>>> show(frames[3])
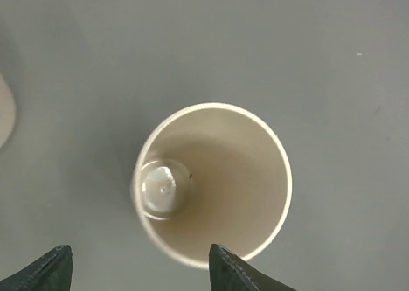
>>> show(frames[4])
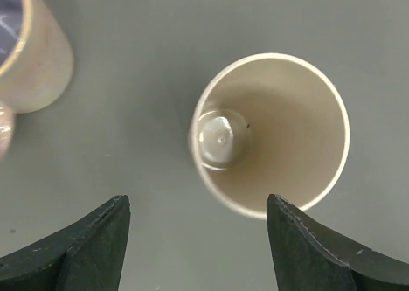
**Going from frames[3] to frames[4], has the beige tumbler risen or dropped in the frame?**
risen

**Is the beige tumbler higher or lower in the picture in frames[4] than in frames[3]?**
higher

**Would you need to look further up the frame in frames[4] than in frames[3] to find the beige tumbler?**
yes

